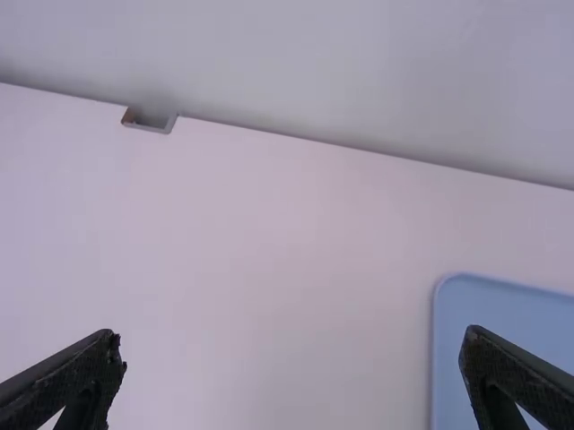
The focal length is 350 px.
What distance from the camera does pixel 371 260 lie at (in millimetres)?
378

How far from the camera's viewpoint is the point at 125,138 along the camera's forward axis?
1.406 ft

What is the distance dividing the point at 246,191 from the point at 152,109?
7.75 inches

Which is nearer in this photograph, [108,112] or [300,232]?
[300,232]

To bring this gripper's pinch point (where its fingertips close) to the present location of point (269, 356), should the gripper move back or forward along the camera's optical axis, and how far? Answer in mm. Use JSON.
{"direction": "forward", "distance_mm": 234}

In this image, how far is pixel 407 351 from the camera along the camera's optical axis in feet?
1.110

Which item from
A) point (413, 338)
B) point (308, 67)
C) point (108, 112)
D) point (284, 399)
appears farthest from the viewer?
point (108, 112)

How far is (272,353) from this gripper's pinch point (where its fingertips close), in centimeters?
25.3

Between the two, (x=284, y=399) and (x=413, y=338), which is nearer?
(x=284, y=399)

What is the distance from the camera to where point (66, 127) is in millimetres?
430

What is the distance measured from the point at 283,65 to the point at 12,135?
0.337m

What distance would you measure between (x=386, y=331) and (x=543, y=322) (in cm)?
16.3

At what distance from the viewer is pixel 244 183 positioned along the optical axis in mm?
410

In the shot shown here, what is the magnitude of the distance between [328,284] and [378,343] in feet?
0.244

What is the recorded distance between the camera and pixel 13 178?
394mm

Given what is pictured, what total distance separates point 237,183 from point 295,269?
123mm

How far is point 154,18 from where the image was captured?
361mm

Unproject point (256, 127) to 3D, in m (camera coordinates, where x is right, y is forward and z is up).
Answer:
(-0.042, 0.475, 0.124)

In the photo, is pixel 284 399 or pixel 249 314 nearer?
pixel 284 399

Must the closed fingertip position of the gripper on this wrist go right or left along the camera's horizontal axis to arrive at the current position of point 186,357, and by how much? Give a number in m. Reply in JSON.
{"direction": "left", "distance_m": 0.094}

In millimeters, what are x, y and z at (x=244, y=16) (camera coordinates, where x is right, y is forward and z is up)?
(-43, 341, 198)

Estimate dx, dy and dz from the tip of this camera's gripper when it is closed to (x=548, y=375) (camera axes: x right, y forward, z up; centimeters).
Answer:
(4.8, -3.0, 0.6)

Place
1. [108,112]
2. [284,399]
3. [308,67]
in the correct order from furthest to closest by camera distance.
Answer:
[108,112] → [308,67] → [284,399]

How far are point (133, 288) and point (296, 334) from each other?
16.8 cm

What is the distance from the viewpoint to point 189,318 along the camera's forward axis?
34.0 cm

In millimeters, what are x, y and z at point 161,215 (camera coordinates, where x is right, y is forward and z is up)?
(-139, 385, 4)

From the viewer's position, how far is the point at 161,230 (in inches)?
14.86
